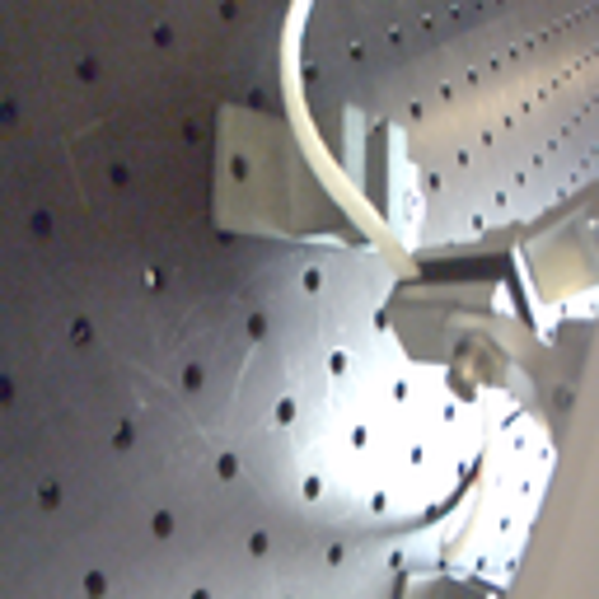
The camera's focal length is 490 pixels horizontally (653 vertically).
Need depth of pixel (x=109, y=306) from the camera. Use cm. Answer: 12.7 centimetres, roughly.
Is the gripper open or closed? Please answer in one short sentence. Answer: The state of the gripper cannot be determined from this view.
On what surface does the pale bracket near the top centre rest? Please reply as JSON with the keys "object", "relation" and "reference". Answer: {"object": "pale bracket", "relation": "on", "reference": "perforated metal surface"}
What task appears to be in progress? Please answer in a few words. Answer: Unclear; no definite task visible.
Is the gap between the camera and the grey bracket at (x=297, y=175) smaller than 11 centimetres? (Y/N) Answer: N.
